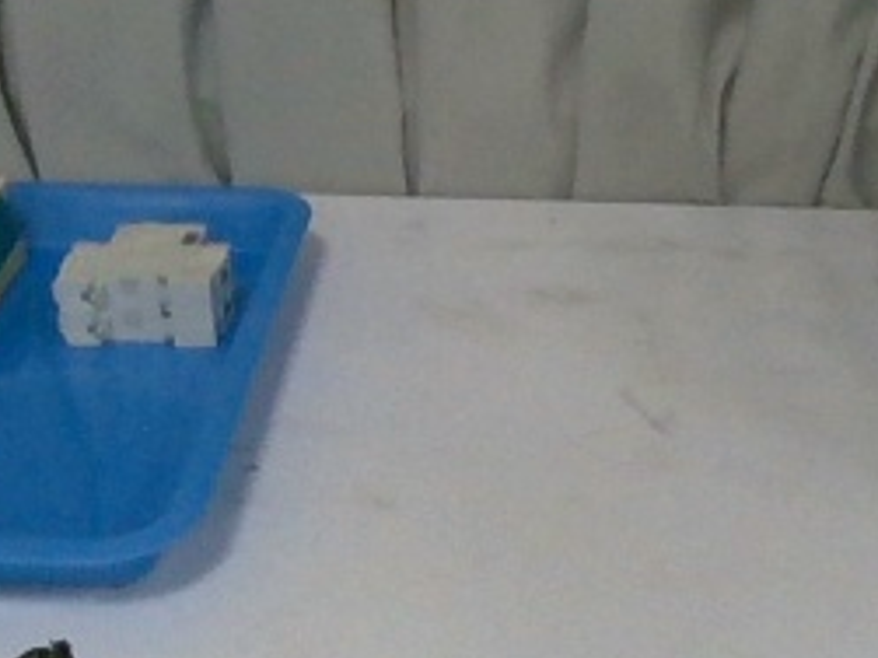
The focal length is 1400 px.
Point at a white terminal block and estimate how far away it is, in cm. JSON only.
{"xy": [145, 285], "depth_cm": 64.5}
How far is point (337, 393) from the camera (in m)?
0.630
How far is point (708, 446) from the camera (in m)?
0.596
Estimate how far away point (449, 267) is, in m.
0.742
